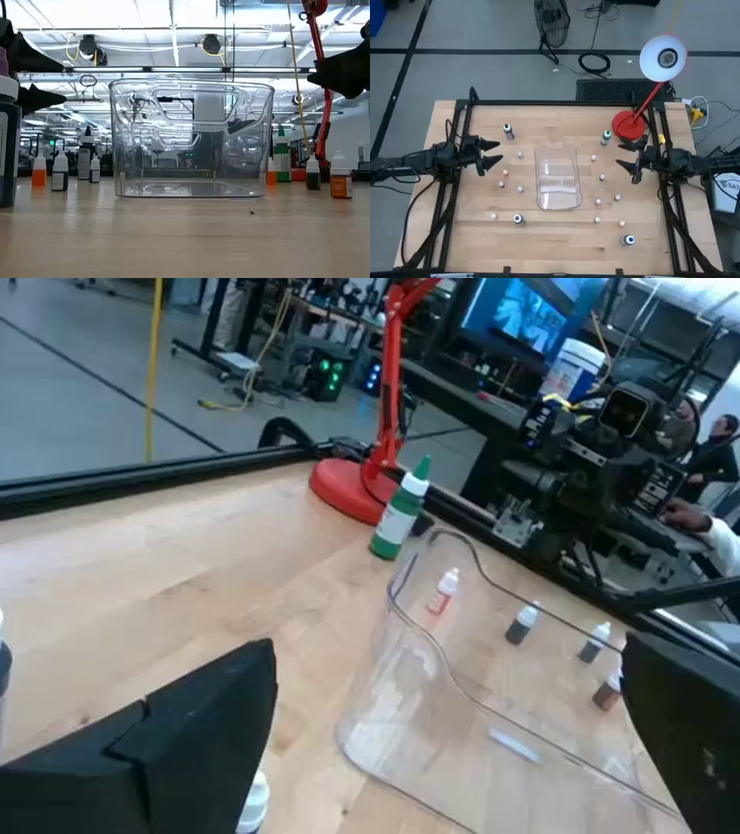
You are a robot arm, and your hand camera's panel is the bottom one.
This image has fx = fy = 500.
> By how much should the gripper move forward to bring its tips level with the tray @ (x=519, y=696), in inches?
Around 10.3 in forward.
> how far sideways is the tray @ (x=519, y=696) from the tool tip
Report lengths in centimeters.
Around 9.1 cm right.
